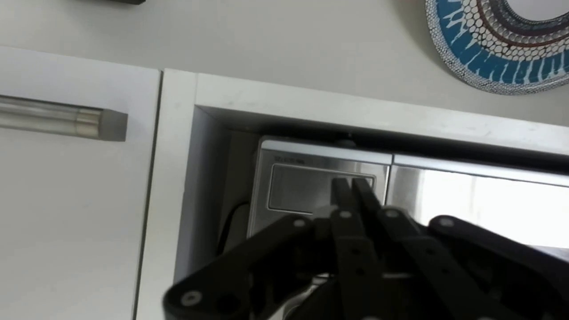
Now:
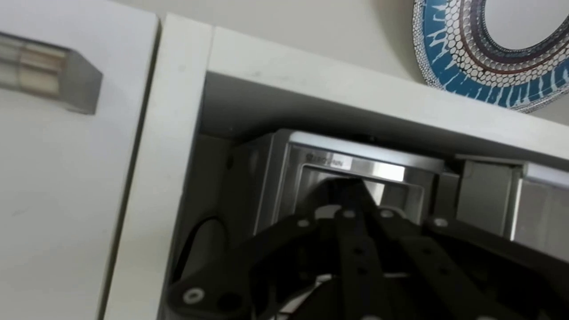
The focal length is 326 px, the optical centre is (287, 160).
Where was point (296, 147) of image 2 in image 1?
[267, 151]
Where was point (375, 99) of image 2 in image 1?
[323, 113]
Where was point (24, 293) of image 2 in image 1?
[93, 256]
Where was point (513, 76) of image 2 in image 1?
[543, 48]
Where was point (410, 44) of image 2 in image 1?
[425, 28]
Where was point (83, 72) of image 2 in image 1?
[113, 118]
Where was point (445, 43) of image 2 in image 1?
[463, 23]
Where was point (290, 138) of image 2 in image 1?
[262, 146]
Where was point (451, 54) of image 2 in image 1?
[471, 33]
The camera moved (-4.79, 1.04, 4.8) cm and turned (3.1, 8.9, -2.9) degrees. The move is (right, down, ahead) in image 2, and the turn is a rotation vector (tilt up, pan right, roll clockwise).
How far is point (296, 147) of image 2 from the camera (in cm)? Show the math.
In image 1: (267, 151)
Lens distortion: small
Without the rotation = (267, 151) rotated by (-3.1, -8.9, 2.9) degrees = (215, 166)
Parallax in x = 215 - 296 = -81 px
Pixels from centre = 215 - 287 = -72 px
Depth = (focal length * move right - pixels from centre * move ahead) / parallax = (326 * (-4.79) - (-72) * 4.8) / (-81) = (-1561.54 - (-345.6)) / (-81) = -1215.94 / (-81) = 15.0 cm
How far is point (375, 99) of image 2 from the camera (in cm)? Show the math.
In image 1: (323, 113)
Lens distortion: small
Without the rotation = (323, 113) rotated by (-3.1, -8.9, 2.9) degrees = (274, 132)
Parallax in x = 274 - 375 = -101 px
Pixels from centre = 274 - 287 = -13 px
Depth = (focal length * move right - pixels from centre * move ahead) / parallax = (326 * (-4.79) - (-13) * 4.8) / (-101) = (-1561.54 - (-62.4)) / (-101) = -1499.14 / (-101) = 14.8 cm
